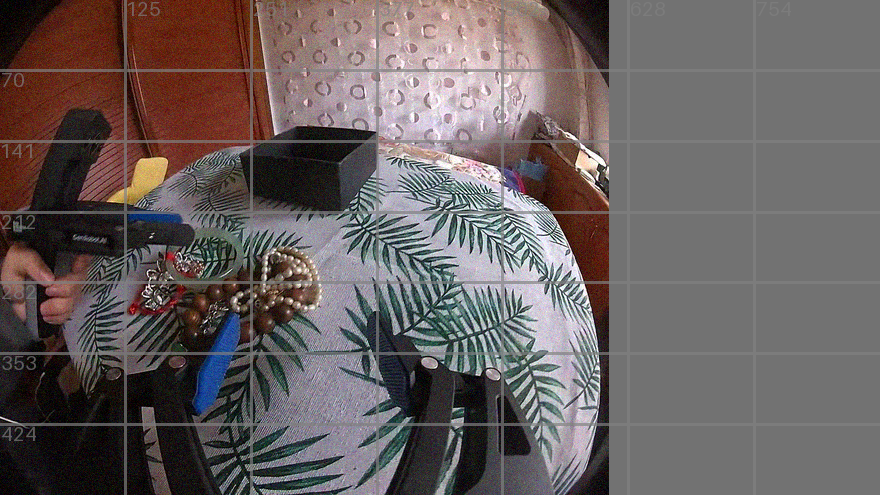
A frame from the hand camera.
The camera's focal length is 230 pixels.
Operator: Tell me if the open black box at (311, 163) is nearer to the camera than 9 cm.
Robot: No
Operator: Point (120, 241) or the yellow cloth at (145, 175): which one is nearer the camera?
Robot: Point (120, 241)
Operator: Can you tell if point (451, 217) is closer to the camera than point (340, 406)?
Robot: No
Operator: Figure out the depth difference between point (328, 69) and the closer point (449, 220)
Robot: 135.8 cm
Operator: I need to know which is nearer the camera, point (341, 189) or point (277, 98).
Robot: Point (341, 189)
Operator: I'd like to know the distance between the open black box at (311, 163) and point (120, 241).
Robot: 17.4 cm
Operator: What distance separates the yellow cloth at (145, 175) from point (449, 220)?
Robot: 72.5 cm
